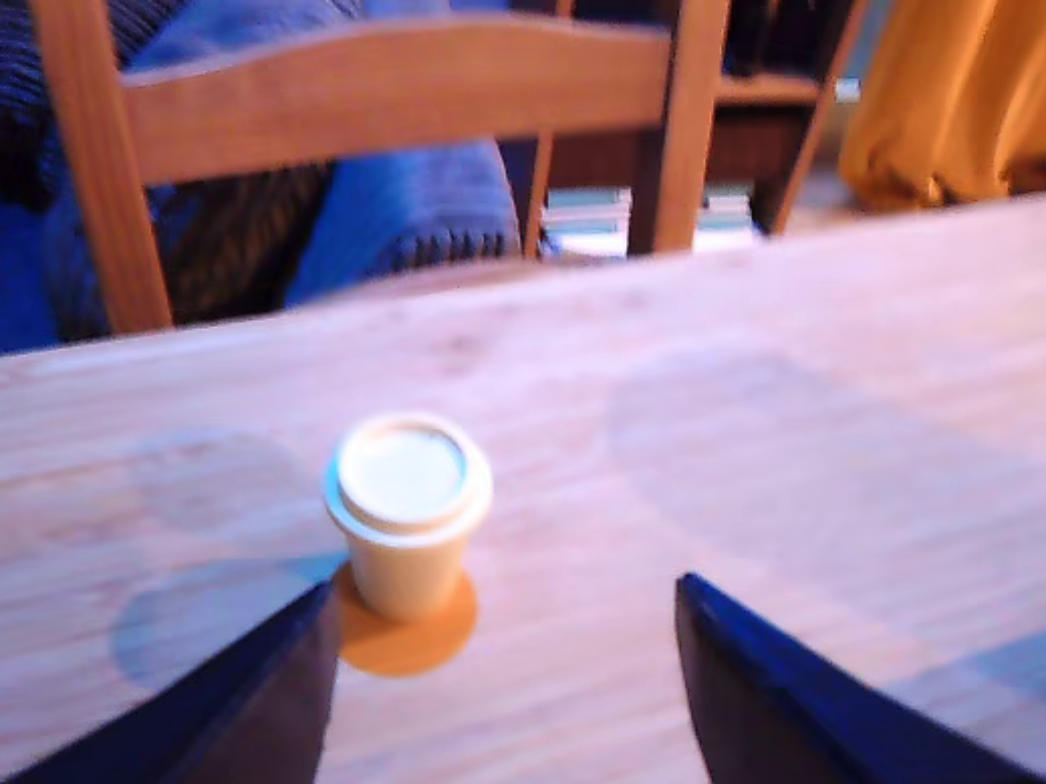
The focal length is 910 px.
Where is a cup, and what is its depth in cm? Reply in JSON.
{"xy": [410, 482], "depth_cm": 19.6}
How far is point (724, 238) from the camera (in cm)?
132.3
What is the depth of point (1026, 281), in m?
0.341
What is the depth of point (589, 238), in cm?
130.1
